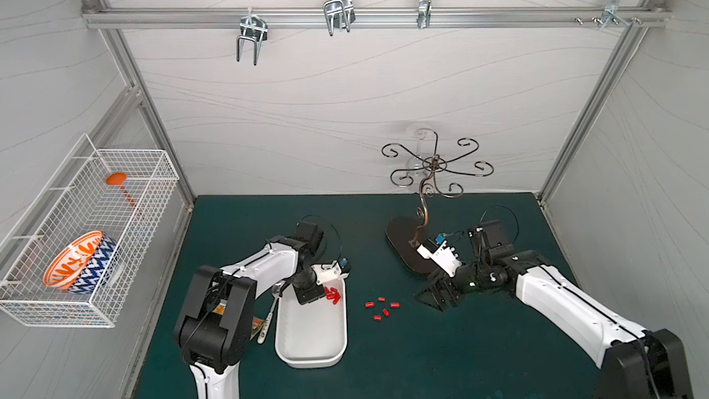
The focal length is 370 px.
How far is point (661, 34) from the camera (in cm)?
81.4
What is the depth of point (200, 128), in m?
1.07
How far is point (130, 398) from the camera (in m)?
0.84
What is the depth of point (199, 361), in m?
0.55
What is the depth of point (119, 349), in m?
0.90
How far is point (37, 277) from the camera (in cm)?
62.8
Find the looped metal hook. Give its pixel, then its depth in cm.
(340, 13), 77.9 cm
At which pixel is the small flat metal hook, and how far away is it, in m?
(424, 17), 0.794 m
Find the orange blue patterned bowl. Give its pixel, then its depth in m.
(80, 270), 0.582 m
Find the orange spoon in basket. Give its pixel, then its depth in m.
(118, 178), 0.809 m
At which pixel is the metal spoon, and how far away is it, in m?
(260, 338), 0.916 m
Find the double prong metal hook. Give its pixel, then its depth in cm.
(253, 27), 79.4 cm
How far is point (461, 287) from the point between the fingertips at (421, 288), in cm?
11.6
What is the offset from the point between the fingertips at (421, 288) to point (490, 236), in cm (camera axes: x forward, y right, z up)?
-15.8, 9.9, 12.1
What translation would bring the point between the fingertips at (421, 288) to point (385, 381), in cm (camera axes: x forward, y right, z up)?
1.8, -8.0, -21.9
